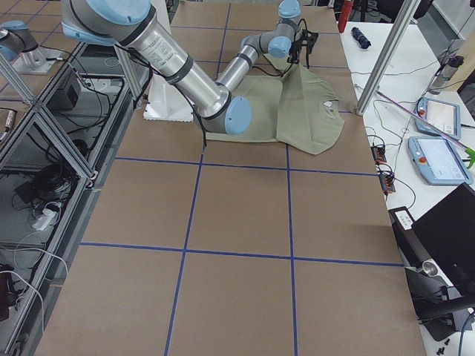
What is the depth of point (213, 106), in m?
0.799
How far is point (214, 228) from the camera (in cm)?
107.9
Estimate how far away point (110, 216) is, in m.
1.105
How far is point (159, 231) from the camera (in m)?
1.067
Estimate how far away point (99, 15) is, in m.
0.547
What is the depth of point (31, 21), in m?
2.068
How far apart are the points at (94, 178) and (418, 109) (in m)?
2.309
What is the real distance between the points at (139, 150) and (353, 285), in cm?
106.2
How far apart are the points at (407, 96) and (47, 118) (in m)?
2.191
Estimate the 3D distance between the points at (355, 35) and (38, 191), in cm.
261.0
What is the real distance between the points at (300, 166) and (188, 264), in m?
0.646
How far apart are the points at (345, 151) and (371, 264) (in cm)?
53.6
